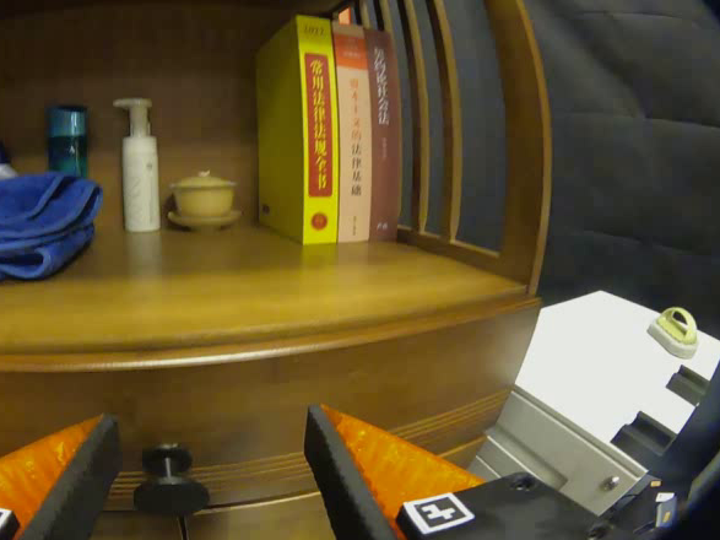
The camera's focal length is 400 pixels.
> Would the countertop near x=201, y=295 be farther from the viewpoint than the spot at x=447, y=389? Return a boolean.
False
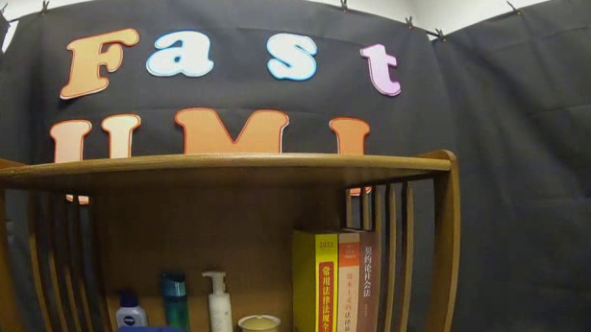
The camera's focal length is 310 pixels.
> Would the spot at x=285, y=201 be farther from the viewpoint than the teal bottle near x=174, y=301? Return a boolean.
True
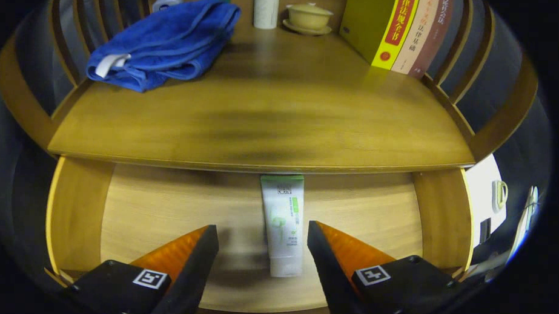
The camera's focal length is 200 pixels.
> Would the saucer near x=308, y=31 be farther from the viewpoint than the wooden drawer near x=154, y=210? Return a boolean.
True
